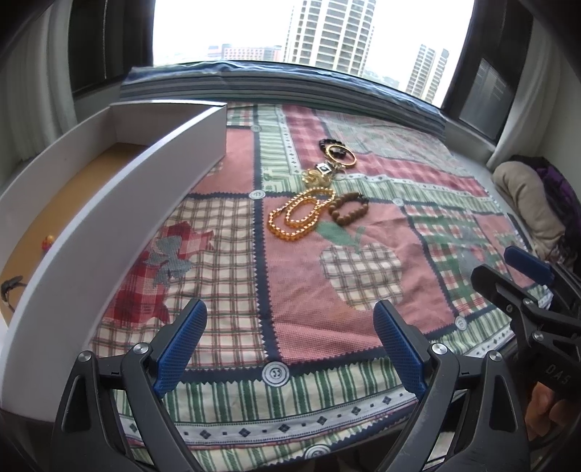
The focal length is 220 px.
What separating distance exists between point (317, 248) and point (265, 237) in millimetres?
65

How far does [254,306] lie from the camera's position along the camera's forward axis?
213 mm

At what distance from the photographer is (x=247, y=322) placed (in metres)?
0.200

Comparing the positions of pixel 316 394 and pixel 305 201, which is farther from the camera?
pixel 305 201

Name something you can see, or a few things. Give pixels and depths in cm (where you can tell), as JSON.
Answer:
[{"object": "brown wooden bead bracelet", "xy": [349, 211]}, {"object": "gold charm", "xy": [320, 174], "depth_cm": 36.6}, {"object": "long white tray", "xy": [120, 203], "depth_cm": 16.9}, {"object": "gold bangle", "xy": [340, 154]}, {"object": "amber bead necklace", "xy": [300, 214]}]

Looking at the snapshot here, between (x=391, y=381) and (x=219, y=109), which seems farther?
(x=219, y=109)

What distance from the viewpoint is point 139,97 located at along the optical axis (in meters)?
0.474

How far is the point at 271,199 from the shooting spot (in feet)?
1.034

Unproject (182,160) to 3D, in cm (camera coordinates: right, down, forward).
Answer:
(-13.9, -10.5, 25.6)

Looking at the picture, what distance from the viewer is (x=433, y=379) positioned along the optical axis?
0.174 ft

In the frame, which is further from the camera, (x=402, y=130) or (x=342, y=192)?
(x=402, y=130)

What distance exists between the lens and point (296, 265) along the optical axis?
25.2cm

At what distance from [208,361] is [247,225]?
0.551ft

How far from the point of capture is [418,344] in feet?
0.236

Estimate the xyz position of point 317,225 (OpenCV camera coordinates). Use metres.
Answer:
(0.039, -0.020, 0.299)

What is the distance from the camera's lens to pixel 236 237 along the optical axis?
26.6cm

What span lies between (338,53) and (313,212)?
742mm

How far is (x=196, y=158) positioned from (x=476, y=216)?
2.015ft
